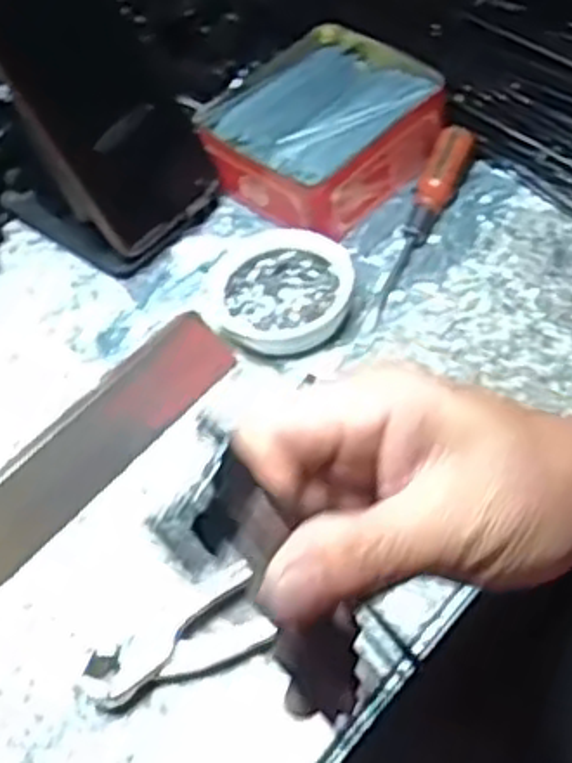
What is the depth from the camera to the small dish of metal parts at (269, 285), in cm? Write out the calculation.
Opposite edges: (205, 293), (353, 293)
True span across the line of sight ~ 7.8 cm
Span in pixels = 353 - 205 = 148 px
Focal length ~ 990 px
Depth = focal length * true span / span in pixels = 990 * 7.8 / 148 = 52.2 cm
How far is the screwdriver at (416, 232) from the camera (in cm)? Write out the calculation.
Opposite edges: (466, 128), (370, 329)
True span across the line of sight ~ 12.4 cm
Span in pixels = sqrt((466 - 370)**2 + (329 - 128)**2) = 223 px
Depth = focal length * true span / span in pixels = 990 * 12.4 / 223 = 55.0 cm
